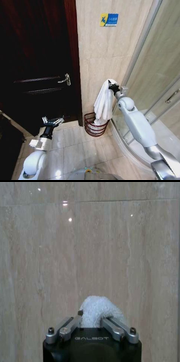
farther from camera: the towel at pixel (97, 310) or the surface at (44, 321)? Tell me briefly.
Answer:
The surface at (44, 321) is further away.
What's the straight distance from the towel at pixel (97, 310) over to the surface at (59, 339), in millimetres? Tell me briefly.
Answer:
roughly 57 mm
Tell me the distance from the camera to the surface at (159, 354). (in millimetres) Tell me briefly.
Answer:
Estimated at 307 mm.
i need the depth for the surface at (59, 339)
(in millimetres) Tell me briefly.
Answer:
Estimated at 121 mm.
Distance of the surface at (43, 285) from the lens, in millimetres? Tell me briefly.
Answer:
Its depth is about 282 mm.
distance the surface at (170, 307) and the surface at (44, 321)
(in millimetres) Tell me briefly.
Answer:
The distance is about 307 mm.
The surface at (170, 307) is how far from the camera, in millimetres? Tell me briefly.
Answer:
Approximately 307 mm.
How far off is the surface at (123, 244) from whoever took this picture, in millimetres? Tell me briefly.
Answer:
296 mm from the camera.
